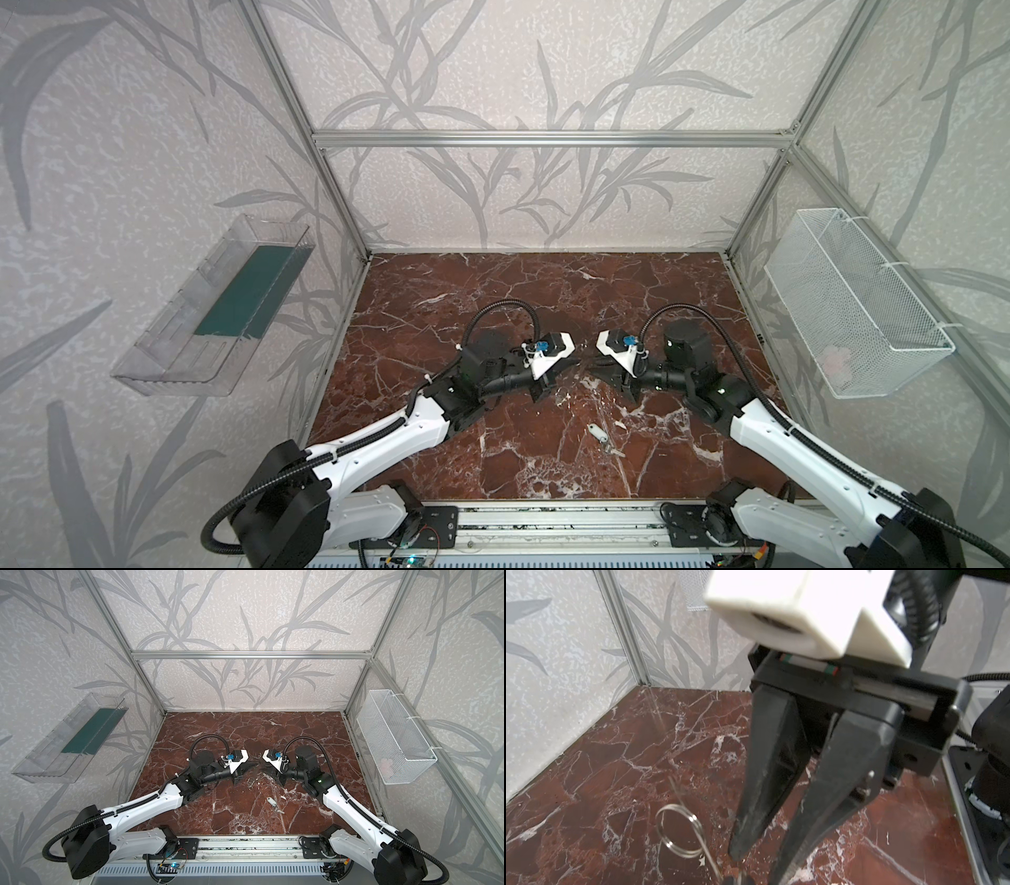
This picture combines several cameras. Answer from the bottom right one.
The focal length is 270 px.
3D distance between the spot at pixel (894,856) and the spot at pixel (674,756)	15 inches.
the spot at pixel (778,612) depth (from camera)	2 inches.
camera range to the spot at pixel (554,819)	17 inches.
the spot at pixel (885,766) depth from viewpoint	5 inches.
the spot at pixel (860,851) camera depth	14 inches.
